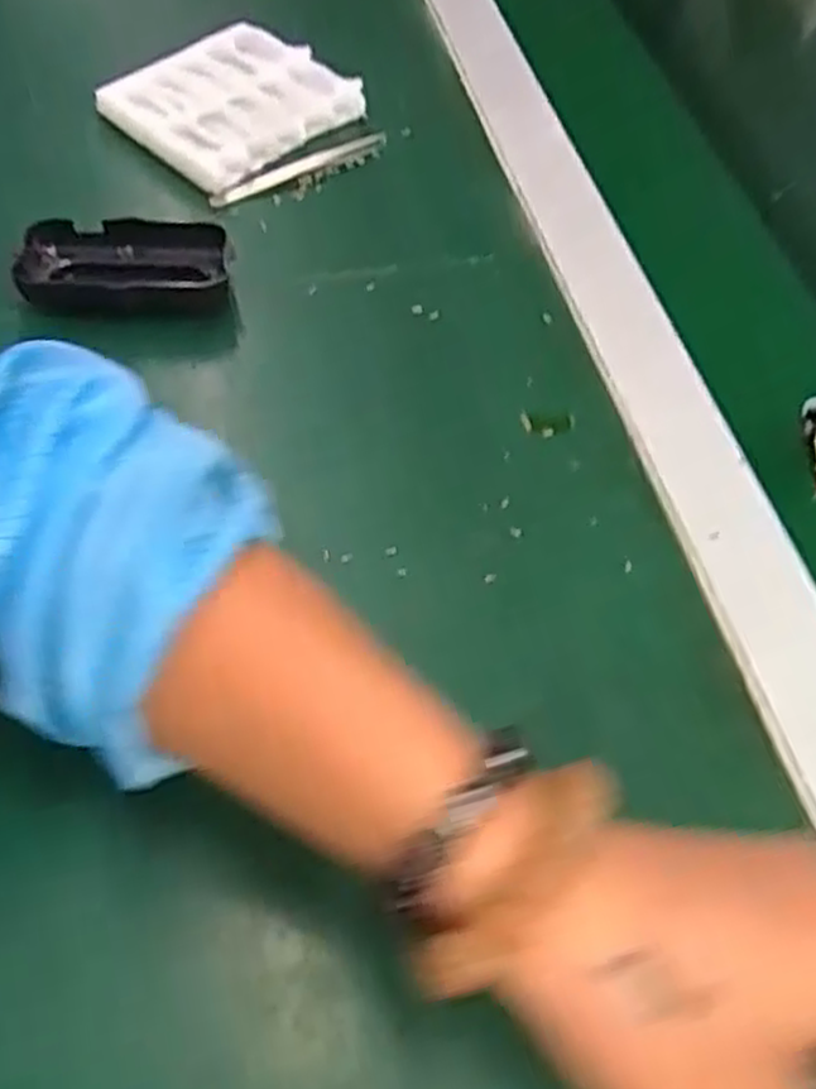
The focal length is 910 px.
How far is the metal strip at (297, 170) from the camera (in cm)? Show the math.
Opposite edges: (209, 200), (384, 142)
Actual size ~ 11.1 cm
Size in the image = sqrt((384 - 209)**2 + (200 - 142)**2) = 184 px
Distance from the camera = focal length * actual size / size in the image = 910 * 11.1 / 184 = 54.9 cm
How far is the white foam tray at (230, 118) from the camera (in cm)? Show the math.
Opposite edges: (95, 91), (366, 115)
Actual size ~ 16.9 cm
Size in the image = sqrt((366 - 95)**2 + (115 - 91)**2) = 272 px
Distance from the camera = focal length * actual size / size in the image = 910 * 16.9 / 272 = 56.5 cm
